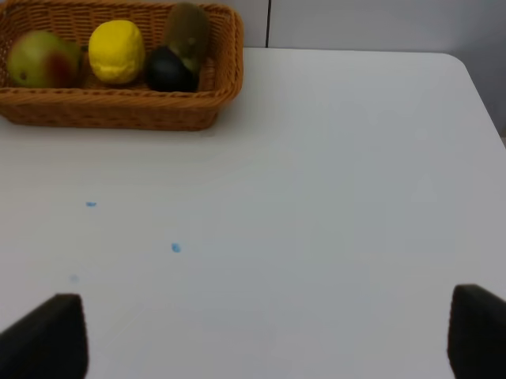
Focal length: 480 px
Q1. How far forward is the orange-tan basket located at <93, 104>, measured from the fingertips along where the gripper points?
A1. 38.4 centimeters.

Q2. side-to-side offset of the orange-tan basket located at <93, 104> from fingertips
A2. Left 16.5 centimeters.

